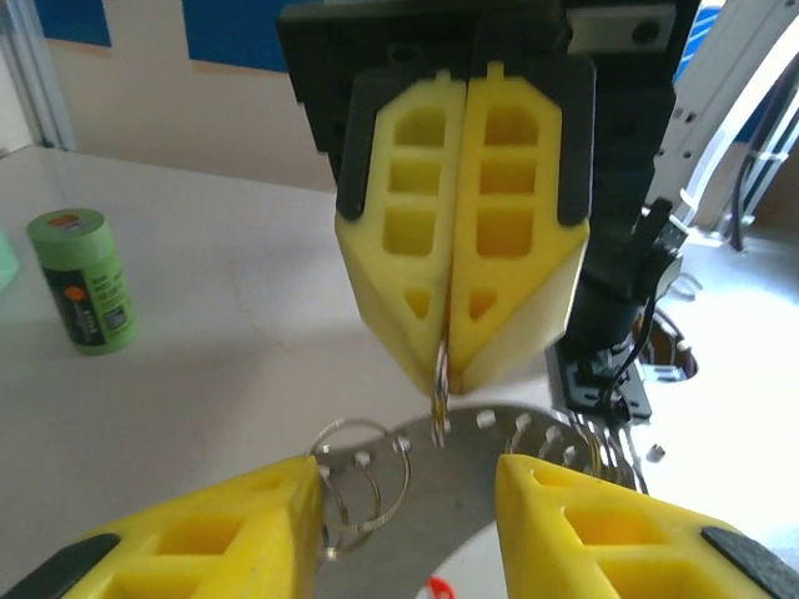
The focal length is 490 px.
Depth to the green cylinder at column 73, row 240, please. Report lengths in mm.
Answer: The camera is 335 mm from the green cylinder at column 73, row 240.
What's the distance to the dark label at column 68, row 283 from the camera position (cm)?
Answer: The depth is 35 cm.
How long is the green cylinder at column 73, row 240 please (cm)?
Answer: Somewhere around 11 cm.
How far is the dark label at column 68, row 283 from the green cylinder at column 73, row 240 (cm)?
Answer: Just about 4 cm.
